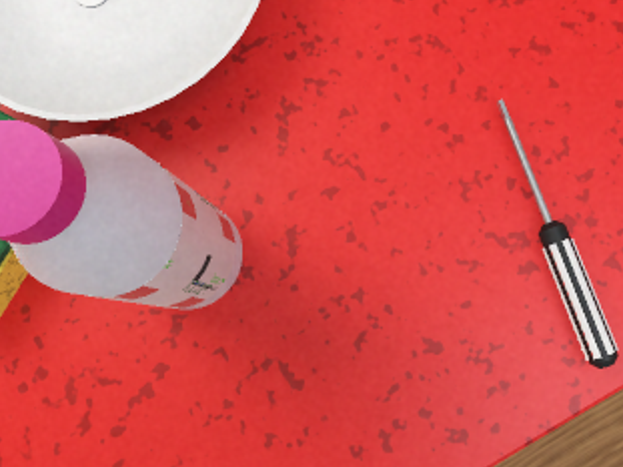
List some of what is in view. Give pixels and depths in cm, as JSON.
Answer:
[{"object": "bottle", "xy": [93, 217], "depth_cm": 19.0}, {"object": "screwdriver", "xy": [567, 269], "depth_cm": 28.2}]

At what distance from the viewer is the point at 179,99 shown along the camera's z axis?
0.333 m

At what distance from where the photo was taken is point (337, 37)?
327 millimetres

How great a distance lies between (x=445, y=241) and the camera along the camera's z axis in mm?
304

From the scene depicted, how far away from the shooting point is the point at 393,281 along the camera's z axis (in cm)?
30.4
